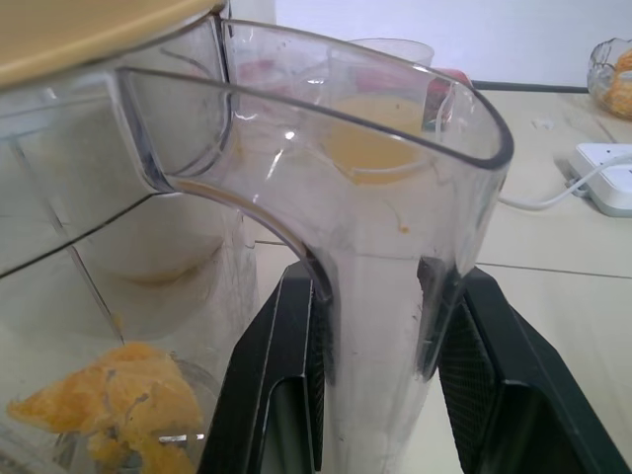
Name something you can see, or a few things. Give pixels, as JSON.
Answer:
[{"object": "blender jar", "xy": [375, 197]}]

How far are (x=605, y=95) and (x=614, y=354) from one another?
0.388 meters

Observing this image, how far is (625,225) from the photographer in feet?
0.971

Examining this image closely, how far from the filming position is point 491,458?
2.51 inches

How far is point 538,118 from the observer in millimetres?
456

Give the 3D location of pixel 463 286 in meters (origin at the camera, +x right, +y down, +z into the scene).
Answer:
(0.029, 0.010, 0.075)

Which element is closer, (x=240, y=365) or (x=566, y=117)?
(x=240, y=365)

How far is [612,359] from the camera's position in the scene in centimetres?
20.8

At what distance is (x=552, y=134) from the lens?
420 millimetres

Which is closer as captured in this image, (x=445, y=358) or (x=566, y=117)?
(x=445, y=358)

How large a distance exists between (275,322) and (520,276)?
0.238 meters

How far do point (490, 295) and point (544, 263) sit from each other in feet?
0.760

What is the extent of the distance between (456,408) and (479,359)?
0.049ft

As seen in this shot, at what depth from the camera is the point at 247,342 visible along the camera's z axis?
2.59 inches

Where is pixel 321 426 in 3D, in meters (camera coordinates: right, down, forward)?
(0.002, 0.033, 0.067)

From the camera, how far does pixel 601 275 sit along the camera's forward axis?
0.840 feet

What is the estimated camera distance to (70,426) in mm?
106
